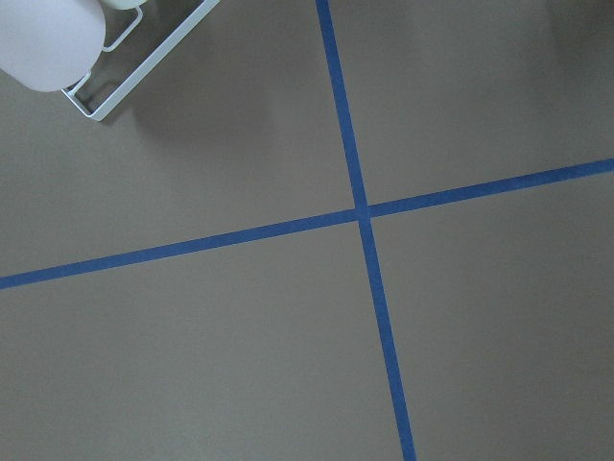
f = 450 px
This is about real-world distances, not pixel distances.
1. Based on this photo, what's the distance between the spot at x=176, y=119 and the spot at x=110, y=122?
Roughly 0.058 metres.
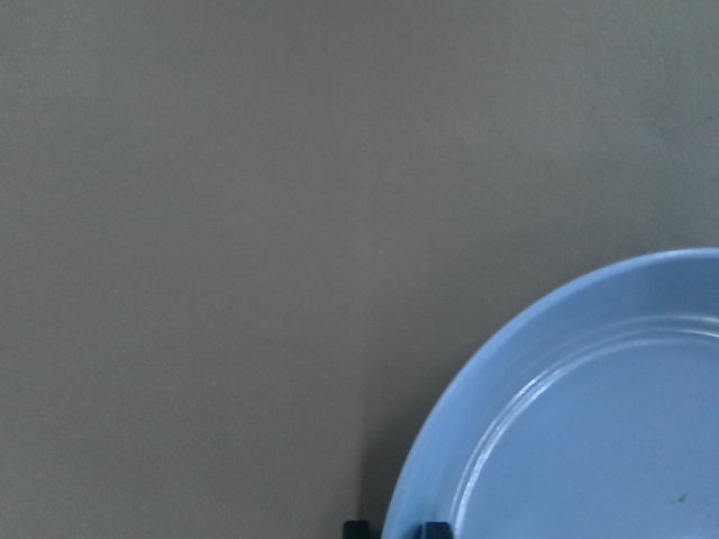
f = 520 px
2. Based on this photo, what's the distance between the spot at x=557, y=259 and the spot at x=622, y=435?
Roughly 0.059 metres.
